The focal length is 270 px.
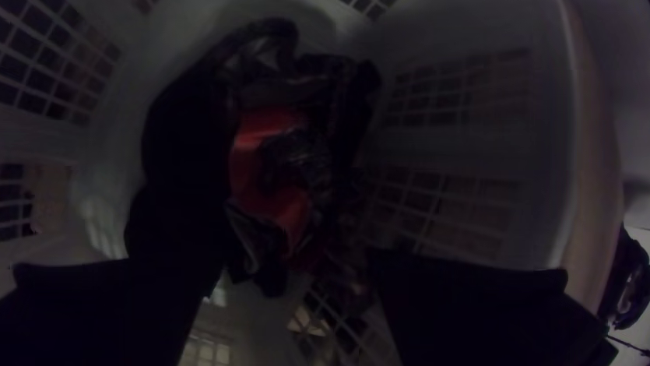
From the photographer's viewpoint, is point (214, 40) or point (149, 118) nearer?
point (149, 118)

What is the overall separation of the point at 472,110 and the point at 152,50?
360 millimetres

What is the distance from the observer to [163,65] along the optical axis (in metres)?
0.263

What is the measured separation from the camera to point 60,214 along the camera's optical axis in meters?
0.201

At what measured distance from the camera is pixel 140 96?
25.7 cm

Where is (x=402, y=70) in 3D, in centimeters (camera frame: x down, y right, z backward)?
(-14.2, 10.3, -31.3)

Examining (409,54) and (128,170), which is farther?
(409,54)

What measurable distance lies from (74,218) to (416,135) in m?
0.419

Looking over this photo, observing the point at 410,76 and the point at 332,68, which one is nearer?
the point at 332,68

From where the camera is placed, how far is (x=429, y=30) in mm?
263

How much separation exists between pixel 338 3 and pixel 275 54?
0.134 m

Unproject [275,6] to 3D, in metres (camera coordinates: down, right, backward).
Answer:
(-0.231, -0.057, -0.292)

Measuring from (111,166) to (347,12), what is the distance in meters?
0.362

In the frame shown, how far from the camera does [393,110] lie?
1.006ft

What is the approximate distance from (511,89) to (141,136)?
1.249ft

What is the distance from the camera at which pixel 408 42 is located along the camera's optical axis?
296 mm

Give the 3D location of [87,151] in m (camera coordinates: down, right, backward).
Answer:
(-0.039, -0.278, -0.224)

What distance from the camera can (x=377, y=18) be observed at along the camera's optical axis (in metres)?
0.310

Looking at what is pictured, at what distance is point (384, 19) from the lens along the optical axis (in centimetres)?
30.4

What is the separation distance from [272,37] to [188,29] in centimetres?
12.6

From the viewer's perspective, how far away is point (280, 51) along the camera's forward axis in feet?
0.825
